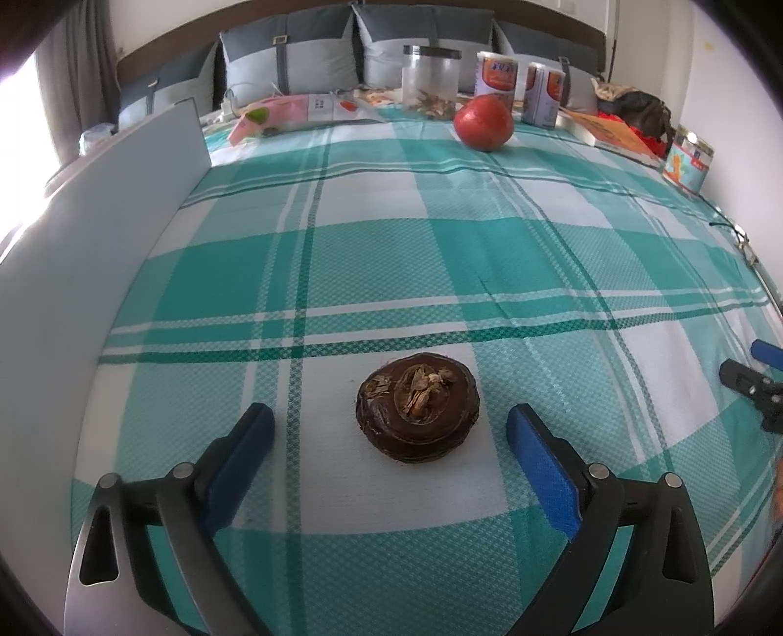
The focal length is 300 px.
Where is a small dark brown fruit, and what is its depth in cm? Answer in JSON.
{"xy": [417, 407], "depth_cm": 9.4}
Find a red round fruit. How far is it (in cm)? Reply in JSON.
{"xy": [485, 122], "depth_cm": 24.5}
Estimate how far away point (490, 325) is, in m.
0.139
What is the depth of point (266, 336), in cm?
13.8
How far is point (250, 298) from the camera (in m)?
0.153
